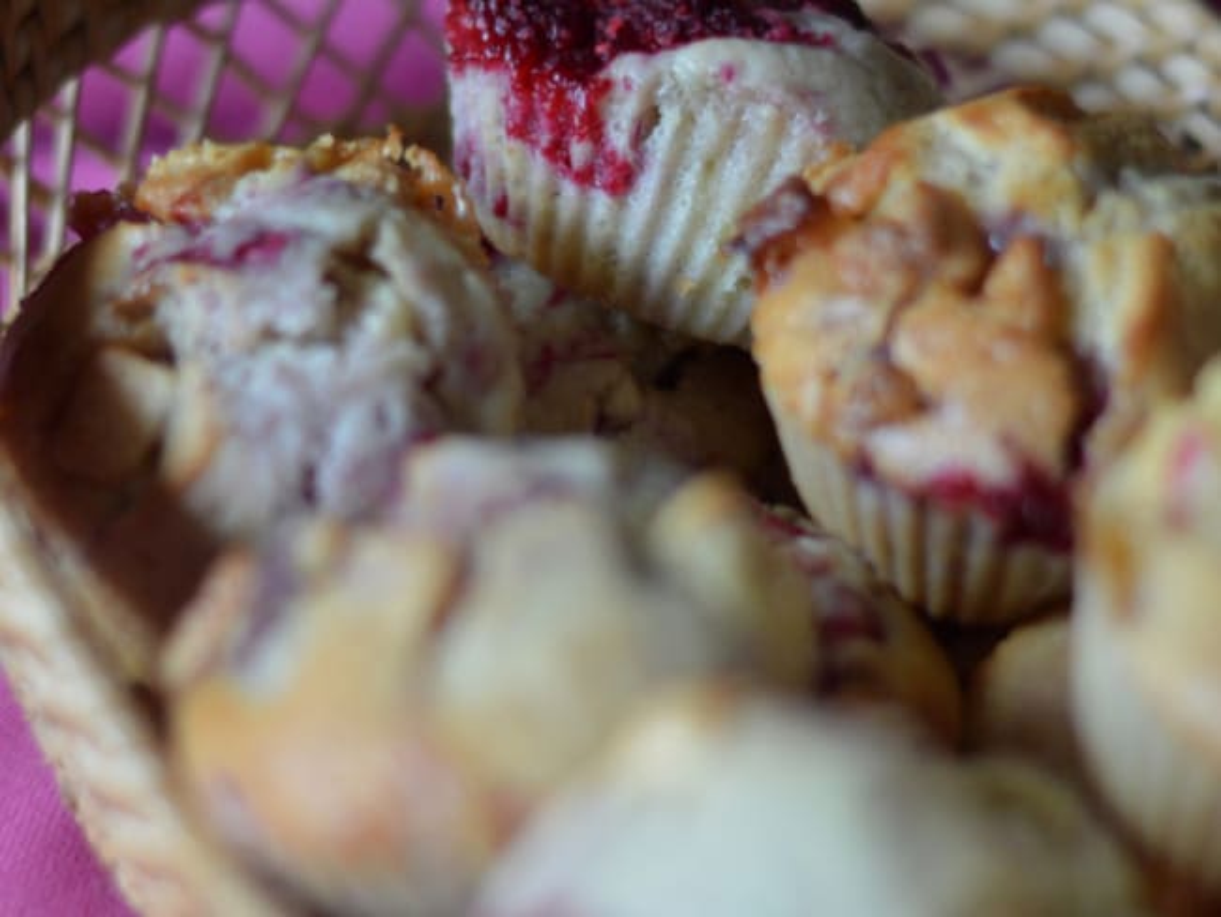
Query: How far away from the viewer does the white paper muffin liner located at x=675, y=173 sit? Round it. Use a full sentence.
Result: The white paper muffin liner located at x=675, y=173 has a depth from the camera of 32 centimetres.
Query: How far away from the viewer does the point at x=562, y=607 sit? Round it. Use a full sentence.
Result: The point at x=562, y=607 has a depth from the camera of 23 centimetres.
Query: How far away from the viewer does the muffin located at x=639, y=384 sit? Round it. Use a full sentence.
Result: The muffin located at x=639, y=384 has a depth from the camera of 33 centimetres.
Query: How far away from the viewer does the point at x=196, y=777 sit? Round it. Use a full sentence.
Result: The point at x=196, y=777 has a depth from the camera of 24 centimetres.
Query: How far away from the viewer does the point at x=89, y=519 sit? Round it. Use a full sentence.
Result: The point at x=89, y=519 has a depth from the camera of 28 centimetres.
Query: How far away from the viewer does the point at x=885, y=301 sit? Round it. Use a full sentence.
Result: The point at x=885, y=301 has a depth from the camera of 28 centimetres.
